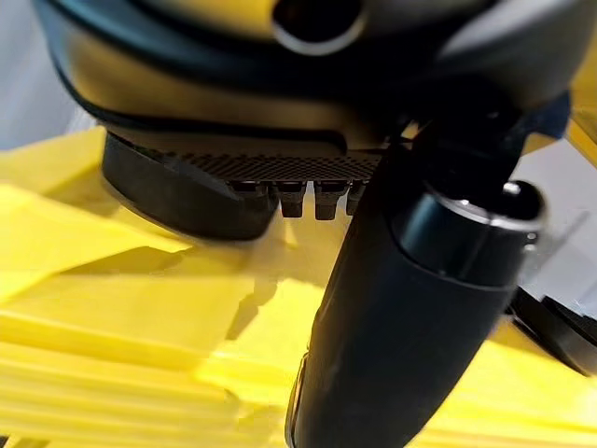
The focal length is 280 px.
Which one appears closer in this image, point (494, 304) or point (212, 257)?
point (494, 304)

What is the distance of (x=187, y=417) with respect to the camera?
14.9 cm

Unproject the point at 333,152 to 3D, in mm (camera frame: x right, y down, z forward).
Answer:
(5, -21, 67)

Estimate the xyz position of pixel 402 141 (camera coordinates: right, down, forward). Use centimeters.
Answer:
(2.0, -2.2, 6.3)

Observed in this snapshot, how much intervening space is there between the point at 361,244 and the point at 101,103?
2.47 inches

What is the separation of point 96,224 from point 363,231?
0.645ft

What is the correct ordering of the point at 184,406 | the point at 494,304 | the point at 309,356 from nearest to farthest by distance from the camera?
1. the point at 494,304
2. the point at 309,356
3. the point at 184,406

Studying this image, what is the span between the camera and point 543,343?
0.447 m

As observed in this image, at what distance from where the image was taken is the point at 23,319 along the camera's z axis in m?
0.128

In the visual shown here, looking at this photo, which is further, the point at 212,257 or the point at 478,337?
the point at 212,257

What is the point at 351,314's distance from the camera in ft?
0.244

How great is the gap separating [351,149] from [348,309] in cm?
4.1

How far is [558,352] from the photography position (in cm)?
43.3

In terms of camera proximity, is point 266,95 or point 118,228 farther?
point 118,228

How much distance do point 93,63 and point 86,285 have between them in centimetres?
14.5

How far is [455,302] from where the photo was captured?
0.207 feet

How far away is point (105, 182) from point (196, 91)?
0.239 meters

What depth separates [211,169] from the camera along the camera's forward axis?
8.1cm

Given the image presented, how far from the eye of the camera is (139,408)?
5.54 inches

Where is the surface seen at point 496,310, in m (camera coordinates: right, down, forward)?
(0.043, 0.017, 0.065)

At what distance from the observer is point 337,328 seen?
3.09 inches

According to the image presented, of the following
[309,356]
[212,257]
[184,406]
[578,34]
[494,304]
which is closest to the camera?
[578,34]
